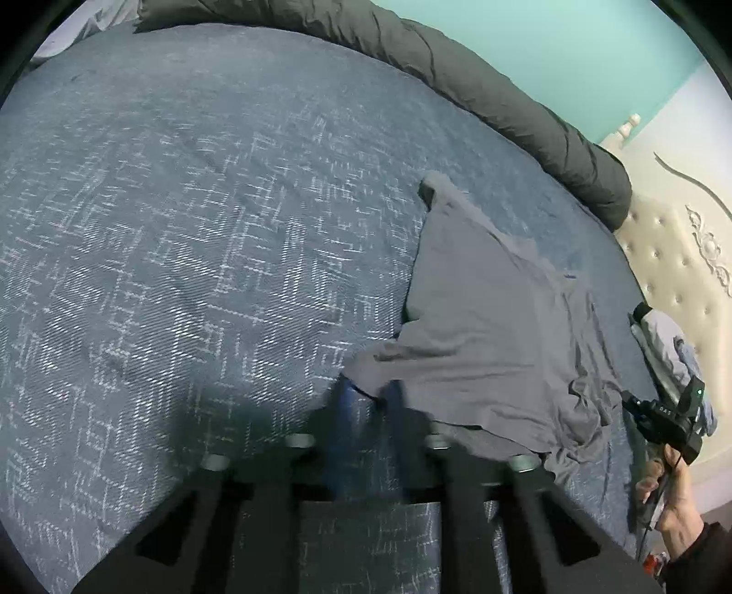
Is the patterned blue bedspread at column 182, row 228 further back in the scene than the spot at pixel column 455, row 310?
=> no
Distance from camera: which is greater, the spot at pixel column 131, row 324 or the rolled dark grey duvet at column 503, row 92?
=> the rolled dark grey duvet at column 503, row 92
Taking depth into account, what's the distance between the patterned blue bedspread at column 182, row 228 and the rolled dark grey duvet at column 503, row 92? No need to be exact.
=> approx. 869 millimetres
